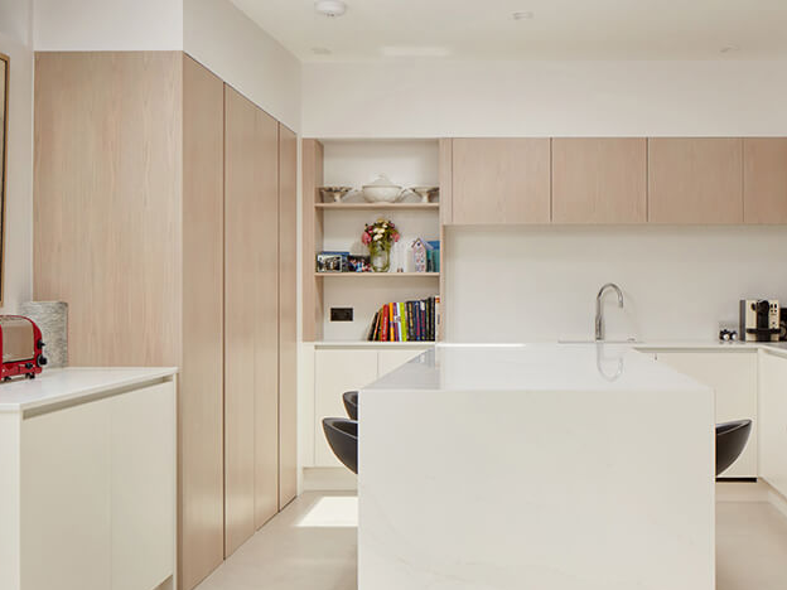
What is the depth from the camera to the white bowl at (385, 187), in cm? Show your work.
Edges: (361, 189), (403, 189)
Actual span parallel to the image plane ≈ 25.8 cm
Span in the image = 403 - 361 = 42 px
Focal length ≈ 820 px
Depth = focal length · actual span / span in the image = 820 · 25.8 / 42 = 503.7 cm
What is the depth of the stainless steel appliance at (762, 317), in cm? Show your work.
Edges: (760, 299), (760, 342)
Actual span parallel to the image plane ≈ 26.3 cm
Span in the image = 342 - 299 = 43 px
Depth = focal length · actual span / span in the image = 820 · 26.3 / 43 = 501.5 cm
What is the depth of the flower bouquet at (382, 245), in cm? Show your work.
Edges: (380, 218), (380, 272)
Actual span parallel to the image plane ≈ 33.5 cm
Span in the image = 272 - 218 = 54 px
Depth = focal length · actual span / span in the image = 820 · 33.5 / 54 = 508.7 cm
